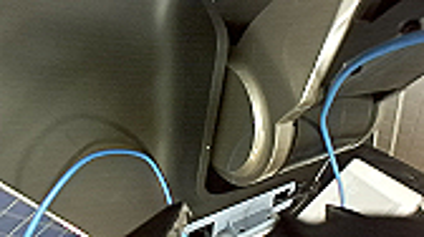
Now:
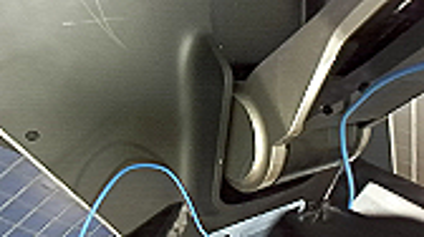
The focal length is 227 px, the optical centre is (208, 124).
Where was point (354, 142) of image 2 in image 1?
[364, 126]
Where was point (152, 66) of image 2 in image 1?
[119, 19]
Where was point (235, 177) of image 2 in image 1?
[226, 167]
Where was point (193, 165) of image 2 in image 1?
[174, 148]
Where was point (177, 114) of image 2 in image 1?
[155, 86]
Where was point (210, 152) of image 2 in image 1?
[196, 135]
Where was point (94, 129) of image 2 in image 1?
[38, 105]
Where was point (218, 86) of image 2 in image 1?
[208, 51]
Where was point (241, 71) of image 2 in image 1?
[236, 34]
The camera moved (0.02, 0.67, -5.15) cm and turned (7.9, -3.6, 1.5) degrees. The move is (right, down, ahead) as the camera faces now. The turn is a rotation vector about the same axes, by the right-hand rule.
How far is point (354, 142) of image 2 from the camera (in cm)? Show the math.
Same point in image 1: (364, 126)
Lens distortion: small
With the camera's turn undone = (364, 126) rotated by (-7.9, 3.6, -1.5) degrees = (388, 154)
Parallax in x = 388 - 354 = 34 px
Pixels from centre = 388 - 208 = 180 px
Depth = (focal length * move right - pixels from centre * move ahead) / parallax = (227 * 0.02 - 180 * (-5.15)) / 34 = (4.54 - (-927)) / 34 = 931.54 / 34 = 27.4 cm
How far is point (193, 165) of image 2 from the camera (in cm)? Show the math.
Same point in image 1: (174, 148)
Lens distortion: small
With the camera's turn undone = (174, 148) rotated by (-7.9, 3.6, -1.5) degrees = (189, 181)
Parallax in y = 181 - 165 = 16 px
Pixels from centre = 181 - 124 = 57 px
Depth = (focal length * move down - pixels from centre * move ahead) / parallax = (227 * 0.67 - 57 * (-5.15)) / 16 = (152.09 - (-293.55)) / 16 = 445.64 / 16 = 27.9 cm
